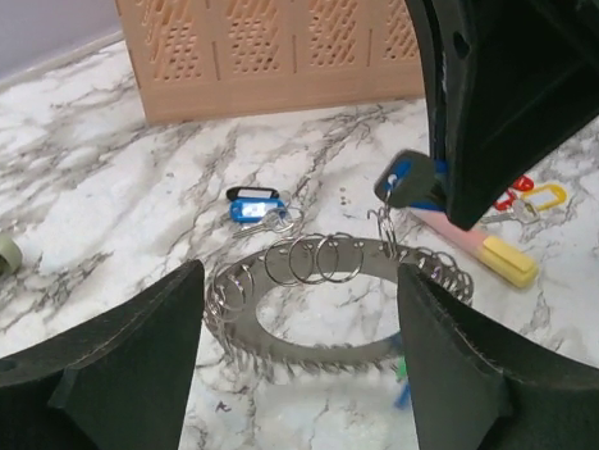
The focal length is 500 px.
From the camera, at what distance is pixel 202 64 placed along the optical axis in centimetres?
50.7

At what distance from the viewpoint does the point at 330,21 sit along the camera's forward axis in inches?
19.46

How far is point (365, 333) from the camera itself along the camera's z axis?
357mm

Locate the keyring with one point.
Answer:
[293,340]

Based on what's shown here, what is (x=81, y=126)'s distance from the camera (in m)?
0.55

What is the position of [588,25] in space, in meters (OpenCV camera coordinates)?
(0.087, -0.060, 0.145)

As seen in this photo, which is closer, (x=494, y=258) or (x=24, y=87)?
(x=494, y=258)

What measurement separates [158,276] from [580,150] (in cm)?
42.8

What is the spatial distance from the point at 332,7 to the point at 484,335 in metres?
0.46

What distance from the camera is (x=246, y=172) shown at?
0.49 m

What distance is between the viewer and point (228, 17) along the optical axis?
1.567ft

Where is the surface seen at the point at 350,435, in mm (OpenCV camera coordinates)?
(31, 128, 307)

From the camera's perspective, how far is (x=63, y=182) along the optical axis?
19.09 inches

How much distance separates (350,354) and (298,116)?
299 mm

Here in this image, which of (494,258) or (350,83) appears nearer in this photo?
(494,258)

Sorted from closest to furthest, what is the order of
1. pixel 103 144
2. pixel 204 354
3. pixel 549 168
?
pixel 204 354, pixel 549 168, pixel 103 144

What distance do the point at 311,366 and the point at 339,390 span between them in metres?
0.03

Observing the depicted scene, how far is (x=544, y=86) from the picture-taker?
0.557 feet
